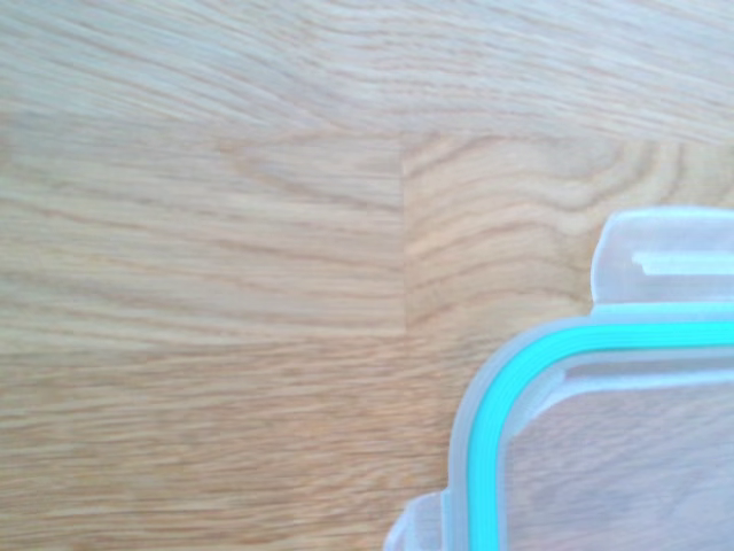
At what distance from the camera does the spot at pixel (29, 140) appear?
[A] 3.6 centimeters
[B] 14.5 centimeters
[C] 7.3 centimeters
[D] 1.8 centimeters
[B] 14.5 centimeters
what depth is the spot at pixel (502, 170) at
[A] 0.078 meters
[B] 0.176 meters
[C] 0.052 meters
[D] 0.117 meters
[B] 0.176 meters
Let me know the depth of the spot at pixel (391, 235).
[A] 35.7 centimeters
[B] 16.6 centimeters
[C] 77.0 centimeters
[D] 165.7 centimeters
[B] 16.6 centimeters
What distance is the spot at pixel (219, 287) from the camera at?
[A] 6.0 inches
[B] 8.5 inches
[A] 6.0 inches
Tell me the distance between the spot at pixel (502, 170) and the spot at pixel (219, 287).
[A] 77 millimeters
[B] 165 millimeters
[A] 77 millimeters
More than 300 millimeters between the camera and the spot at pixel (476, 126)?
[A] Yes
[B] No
[B] No
